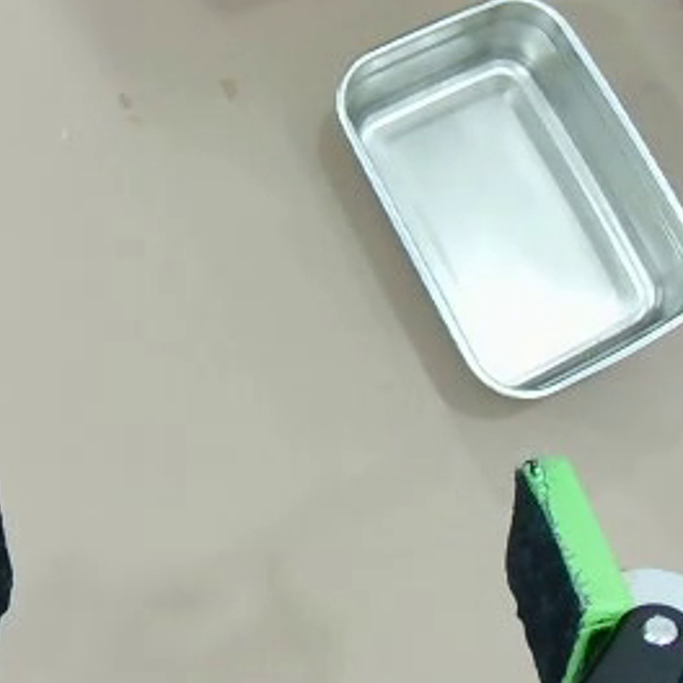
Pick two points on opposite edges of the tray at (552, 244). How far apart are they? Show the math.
Actual span ≈ 13.0 cm
Edges: (409, 251), (635, 130)
Span in the image = √((635 - 409)² + (251 - 130)²) = 256 px
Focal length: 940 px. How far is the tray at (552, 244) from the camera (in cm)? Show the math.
Depth = focal length · actual span / span in the image = 940 · 13.0 / 256 = 47.7 cm
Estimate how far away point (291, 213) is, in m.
0.487
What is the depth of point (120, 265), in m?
0.489
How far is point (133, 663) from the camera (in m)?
0.427
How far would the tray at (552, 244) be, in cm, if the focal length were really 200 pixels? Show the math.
Depth = focal length · actual span / span in the image = 200 · 13.0 / 256 = 10.2 cm
